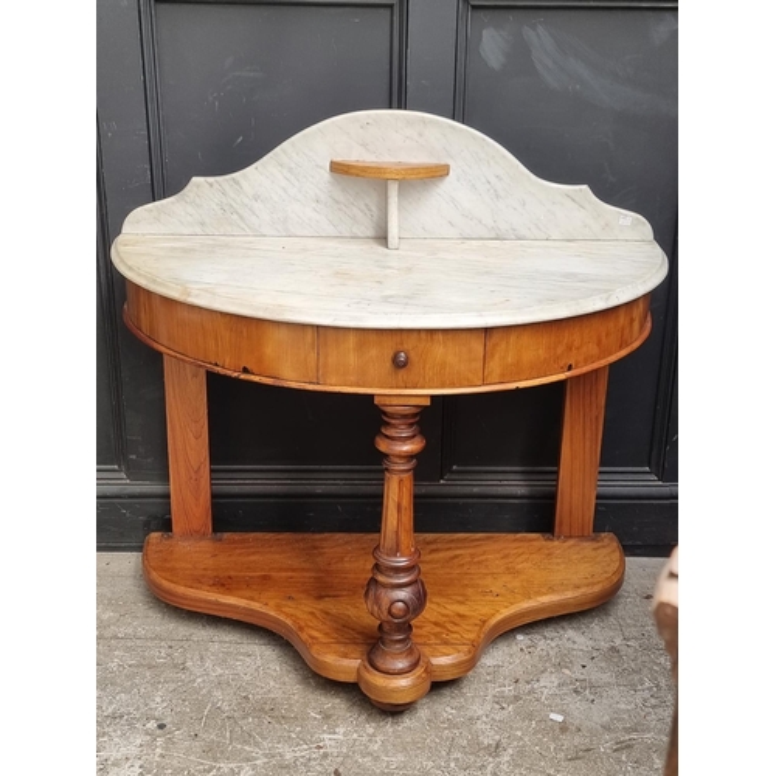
> distance from camera to pixel x=596, y=84?
303 cm
> distance from camera to the shaped marble backsplash?
295 cm
> distance from camera to the turned central column?
271 cm
> distance from camera to the marble top?
278 cm
> distance from camera to pixel x=447, y=447?
330 cm
> distance from camera to pixel x=613, y=98?
304 cm
